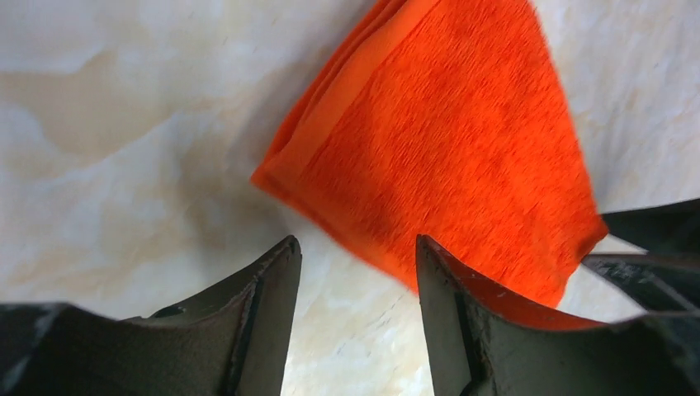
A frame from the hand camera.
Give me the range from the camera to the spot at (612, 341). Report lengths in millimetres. 40 millimetres
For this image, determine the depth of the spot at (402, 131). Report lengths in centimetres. 16.1 centimetres
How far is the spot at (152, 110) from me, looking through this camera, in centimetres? 11.2 centimetres
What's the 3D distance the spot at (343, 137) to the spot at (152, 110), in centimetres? 6.9 centimetres
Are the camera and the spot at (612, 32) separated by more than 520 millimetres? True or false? False
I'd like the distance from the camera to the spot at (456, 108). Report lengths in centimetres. 17.3 centimetres
